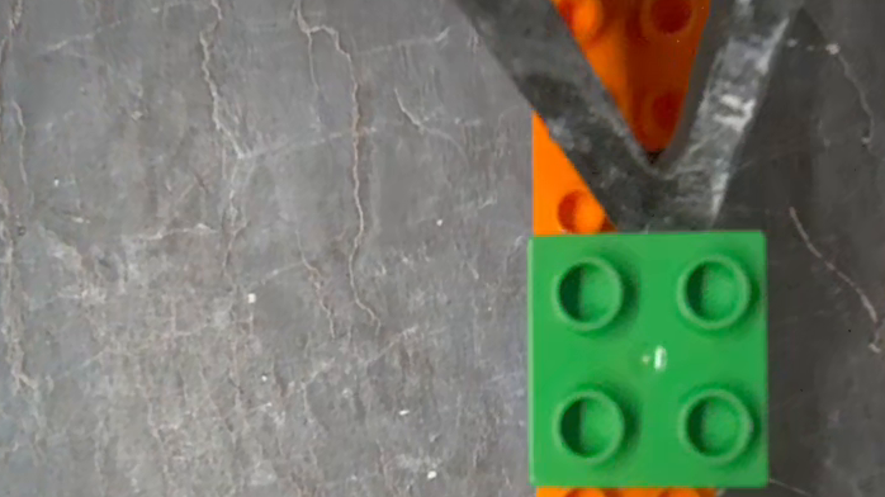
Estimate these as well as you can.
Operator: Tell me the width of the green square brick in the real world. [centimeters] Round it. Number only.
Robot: 3
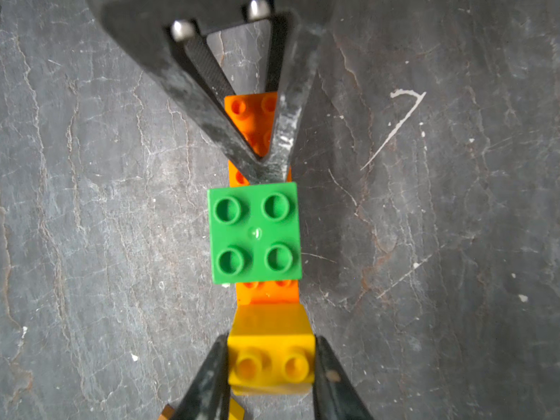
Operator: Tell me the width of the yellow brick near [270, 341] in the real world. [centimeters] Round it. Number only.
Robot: 3
